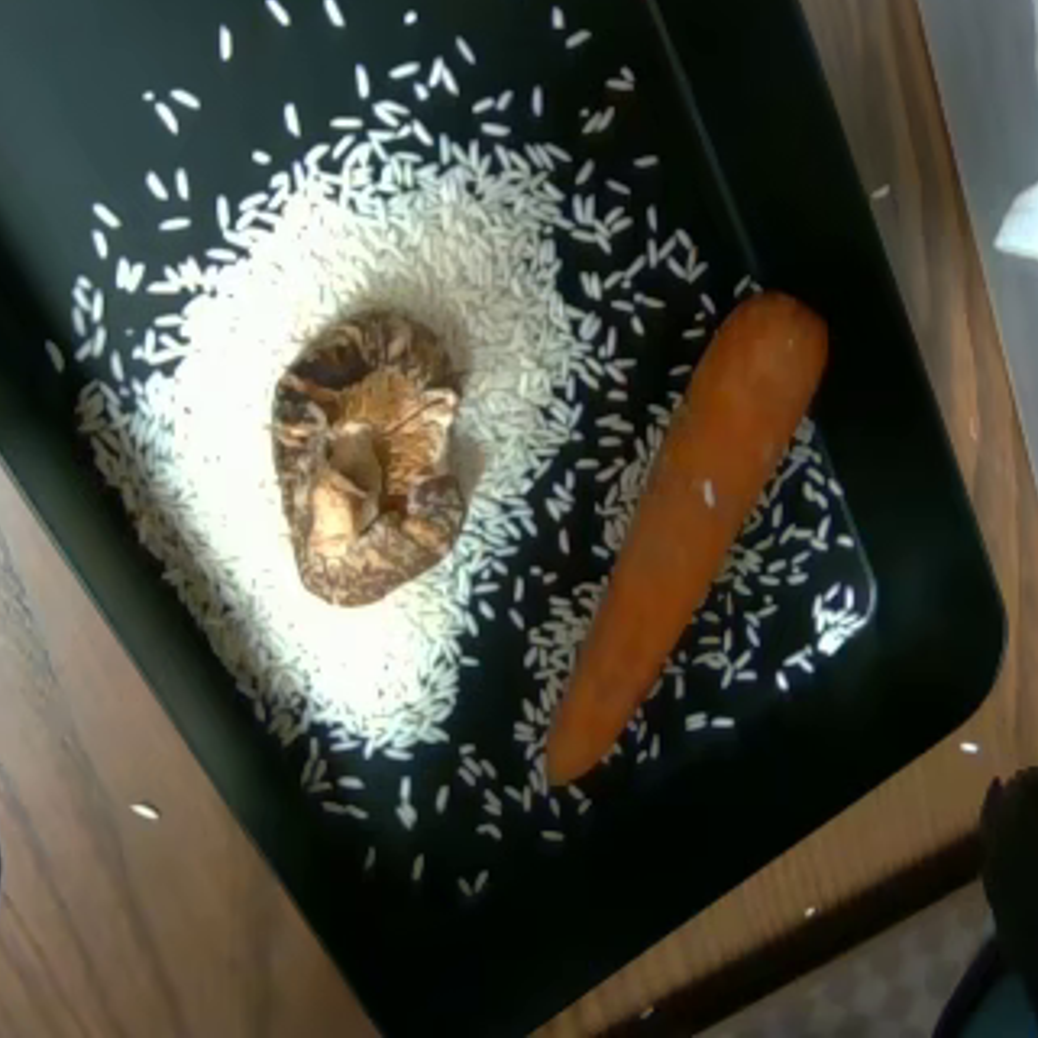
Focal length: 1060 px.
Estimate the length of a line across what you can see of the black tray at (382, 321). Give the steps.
Actual span ≈ 19.7 cm
Edges: (54, 536), (807, 45)
Span in the image = sqrt((807 - 54)^2 + (536 - 45)^2) = 899 px
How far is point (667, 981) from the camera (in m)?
0.309
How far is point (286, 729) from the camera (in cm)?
25.6
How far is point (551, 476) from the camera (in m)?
0.266
